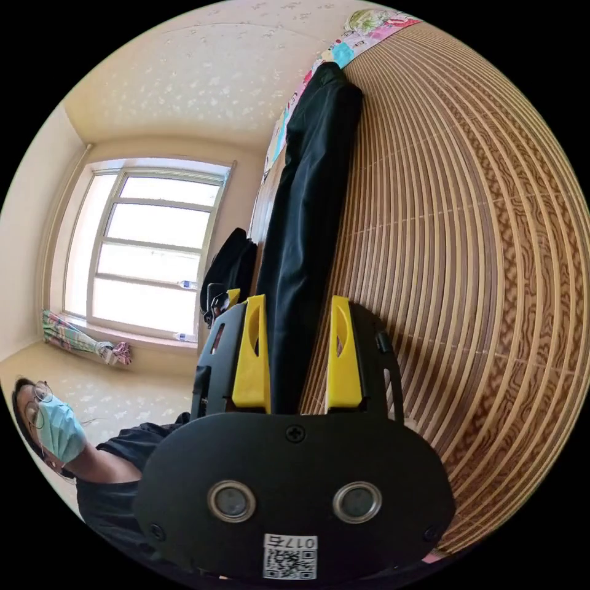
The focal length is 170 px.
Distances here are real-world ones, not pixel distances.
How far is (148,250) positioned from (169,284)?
0.512 m

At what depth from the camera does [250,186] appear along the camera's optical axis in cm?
163.5

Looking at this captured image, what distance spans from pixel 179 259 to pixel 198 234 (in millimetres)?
367

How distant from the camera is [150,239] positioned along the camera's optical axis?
1533 millimetres

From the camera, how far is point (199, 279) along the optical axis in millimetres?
1698

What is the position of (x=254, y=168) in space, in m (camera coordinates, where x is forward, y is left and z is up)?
(1.606, 0.473, 1.513)

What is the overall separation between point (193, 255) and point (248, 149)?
141.0 centimetres

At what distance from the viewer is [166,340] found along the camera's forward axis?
1588 mm

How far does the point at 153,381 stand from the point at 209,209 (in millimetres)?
2025

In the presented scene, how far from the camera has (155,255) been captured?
1.583 metres

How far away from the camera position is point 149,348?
145.2cm

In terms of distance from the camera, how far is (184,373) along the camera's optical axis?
1610 millimetres

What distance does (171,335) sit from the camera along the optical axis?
1.643 metres

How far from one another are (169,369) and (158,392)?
34.1 cm

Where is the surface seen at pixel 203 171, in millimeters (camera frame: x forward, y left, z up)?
(1551, 1105, 1539)

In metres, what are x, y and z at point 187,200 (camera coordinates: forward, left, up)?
(1.644, 1.313, 1.217)

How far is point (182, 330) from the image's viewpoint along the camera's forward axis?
5.719 feet

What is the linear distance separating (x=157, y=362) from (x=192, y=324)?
608mm
